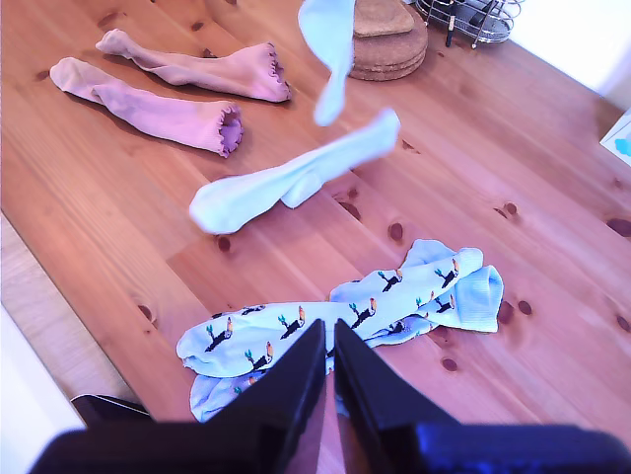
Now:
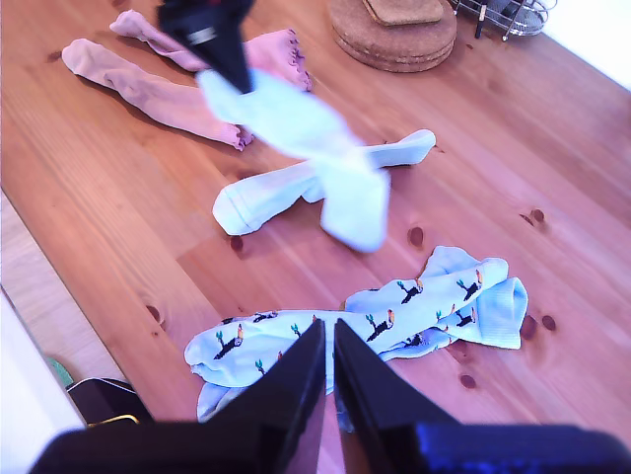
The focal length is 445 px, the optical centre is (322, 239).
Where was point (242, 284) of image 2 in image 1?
[230, 282]
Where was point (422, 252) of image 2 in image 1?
[402, 245]
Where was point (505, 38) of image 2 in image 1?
[474, 45]
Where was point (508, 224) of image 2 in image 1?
[482, 218]
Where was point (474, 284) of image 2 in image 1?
[451, 272]
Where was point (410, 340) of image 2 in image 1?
[393, 327]
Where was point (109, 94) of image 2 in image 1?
[97, 108]
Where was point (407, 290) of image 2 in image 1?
[388, 279]
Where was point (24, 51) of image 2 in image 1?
[13, 71]
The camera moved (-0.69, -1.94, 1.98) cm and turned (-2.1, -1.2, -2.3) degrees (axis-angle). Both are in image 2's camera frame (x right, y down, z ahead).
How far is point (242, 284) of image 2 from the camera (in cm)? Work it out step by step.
Match in image 1: (230, 282)
Lens distortion: small
With the camera's turn undone = (230, 282) rotated by (2.1, 1.2, 2.3) degrees = (239, 262)
Parallax in y = 262 - 284 = -22 px
Pixels from centre = 262 - 239 = 23 px
Depth = (focal length * move down - pixels from centre * move ahead) / parallax = (445 * (-1.94) - 23 * 1.98) / (-22) = (-863.3 - 45.54) / (-22) = -908.84 / (-22) = 41.3 cm
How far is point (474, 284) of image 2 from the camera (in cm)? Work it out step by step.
Match in image 1: (451, 272)
Lens distortion: small
With the camera's turn undone = (451, 272) rotated by (2.1, 1.2, 2.3) degrees = (460, 261)
Parallax in y = 261 - 284 = -23 px
Pixels from centre = 261 - 239 = 22 px
Depth = (focal length * move down - pixels from centre * move ahead) / parallax = (445 * (-1.94) - 22 * 1.98) / (-23) = (-863.3 - 43.56) / (-23) = -906.86 / (-23) = 39.4 cm
